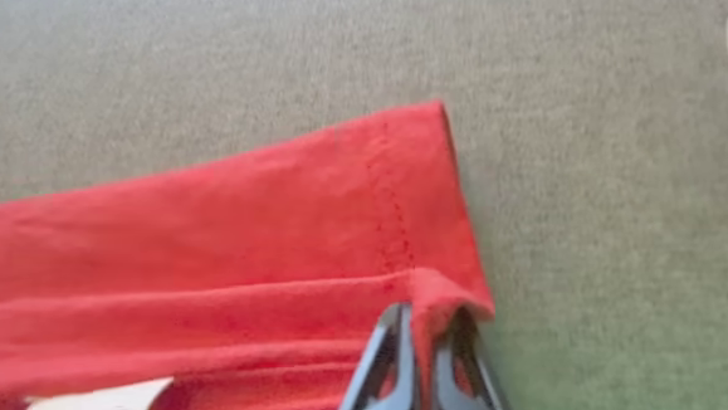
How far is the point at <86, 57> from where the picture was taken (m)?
0.222
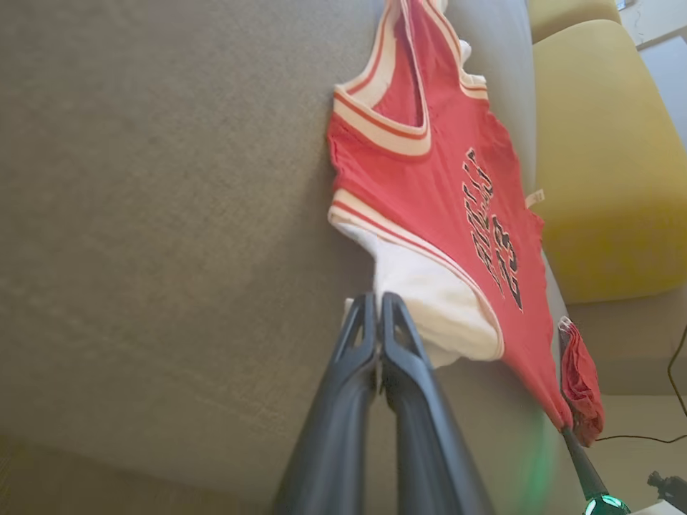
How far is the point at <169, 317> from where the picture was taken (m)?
0.154
